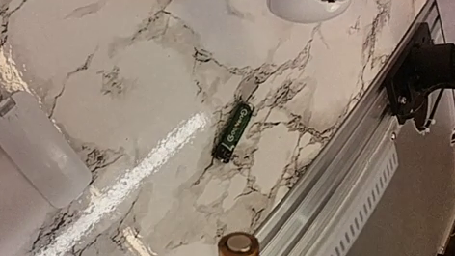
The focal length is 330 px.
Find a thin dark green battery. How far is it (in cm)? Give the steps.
Position in the image: (224, 151)
Endpoints: (219, 160), (247, 103)
Span in pixels = √((247 - 219)² + (160 - 103)²) = 64 px
Real span ≈ 4.1 cm
Depth = focal length · real span / span in pixels = 330 · 4.1 / 64 = 21.1 cm
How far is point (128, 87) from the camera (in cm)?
17.1
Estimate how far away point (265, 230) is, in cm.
24.5
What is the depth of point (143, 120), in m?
0.178
